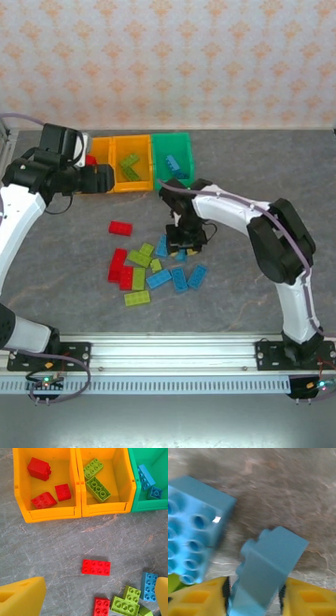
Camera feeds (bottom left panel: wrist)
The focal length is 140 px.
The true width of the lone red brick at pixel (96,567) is 3.2 cm.
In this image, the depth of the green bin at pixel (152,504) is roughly 34.2 cm.
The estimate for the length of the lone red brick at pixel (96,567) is 6.5 cm.
